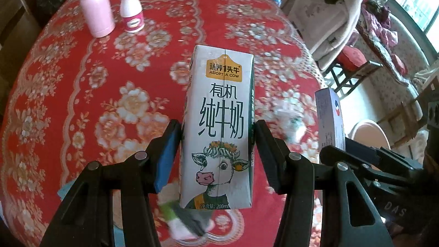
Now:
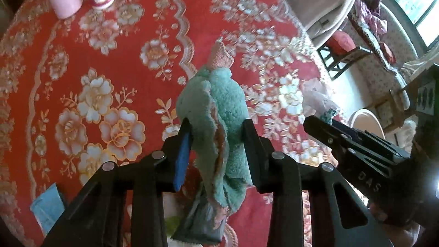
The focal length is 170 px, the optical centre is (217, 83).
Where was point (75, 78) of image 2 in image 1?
[114, 89]
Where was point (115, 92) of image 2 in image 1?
[150, 101]
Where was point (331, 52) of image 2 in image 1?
[343, 69]
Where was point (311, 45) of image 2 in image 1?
[313, 64]
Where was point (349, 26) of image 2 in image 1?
[361, 41]
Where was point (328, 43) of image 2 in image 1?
[340, 60]
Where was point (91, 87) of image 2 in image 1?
[129, 96]
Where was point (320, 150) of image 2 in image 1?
[318, 152]
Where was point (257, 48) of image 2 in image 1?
[264, 68]
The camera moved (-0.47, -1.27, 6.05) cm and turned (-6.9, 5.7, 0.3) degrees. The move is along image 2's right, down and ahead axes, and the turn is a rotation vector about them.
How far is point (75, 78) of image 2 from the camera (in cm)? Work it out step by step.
Same point in image 1: (114, 89)
Lens distortion: too large to triangulate
Depth by eye ≈ 17.3 cm
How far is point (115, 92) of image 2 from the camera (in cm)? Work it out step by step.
Same point in image 1: (150, 101)
Lens distortion: too large to triangulate
Depth by eye ≈ 18.2 cm
